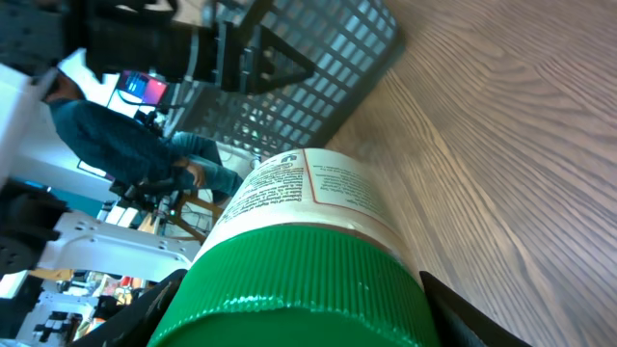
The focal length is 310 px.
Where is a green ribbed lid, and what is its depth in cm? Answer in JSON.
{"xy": [292, 285], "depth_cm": 6.1}
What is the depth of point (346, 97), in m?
0.586
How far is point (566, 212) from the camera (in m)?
0.281
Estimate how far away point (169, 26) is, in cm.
29.3
